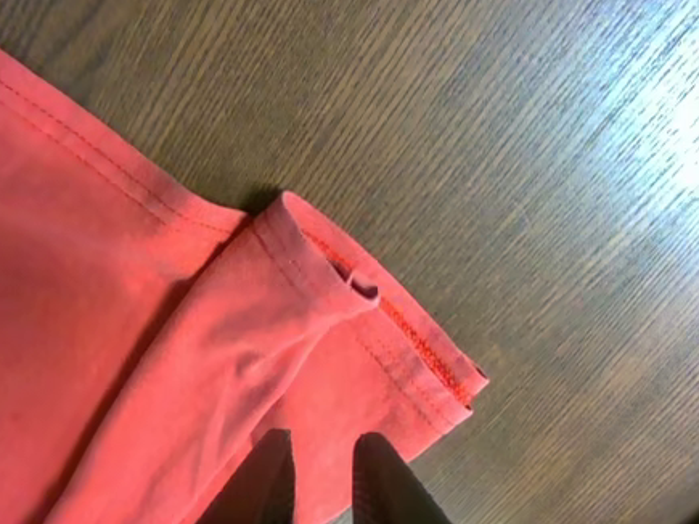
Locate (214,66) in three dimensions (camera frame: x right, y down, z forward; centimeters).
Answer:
(-4.5, -6.4, 17.0)

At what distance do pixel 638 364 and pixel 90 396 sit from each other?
22.6 centimetres

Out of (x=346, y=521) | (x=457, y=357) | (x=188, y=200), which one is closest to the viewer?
(x=188, y=200)

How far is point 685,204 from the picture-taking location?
19.4cm

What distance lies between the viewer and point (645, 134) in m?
0.184

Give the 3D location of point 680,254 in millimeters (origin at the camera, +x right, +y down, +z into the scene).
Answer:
(124, -3, 201)

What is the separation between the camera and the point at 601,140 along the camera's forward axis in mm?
184

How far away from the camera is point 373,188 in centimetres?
18.7

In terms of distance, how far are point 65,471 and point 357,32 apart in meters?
0.218

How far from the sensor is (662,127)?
0.603 feet

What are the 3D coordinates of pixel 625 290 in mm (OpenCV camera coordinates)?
(106, 11, 206)

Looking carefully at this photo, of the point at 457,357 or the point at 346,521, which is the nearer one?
the point at 457,357

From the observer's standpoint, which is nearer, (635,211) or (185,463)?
(635,211)

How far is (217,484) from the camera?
0.735ft

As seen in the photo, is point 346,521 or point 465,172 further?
point 346,521

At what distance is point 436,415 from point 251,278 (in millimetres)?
93

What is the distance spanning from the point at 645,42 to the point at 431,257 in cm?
9.9

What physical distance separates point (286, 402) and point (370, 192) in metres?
0.092

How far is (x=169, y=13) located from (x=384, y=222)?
3.93 inches

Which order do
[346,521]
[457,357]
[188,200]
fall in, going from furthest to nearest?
[346,521], [457,357], [188,200]

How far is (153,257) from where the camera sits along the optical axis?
190 mm

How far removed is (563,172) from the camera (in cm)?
18.8

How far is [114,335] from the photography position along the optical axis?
20.1cm
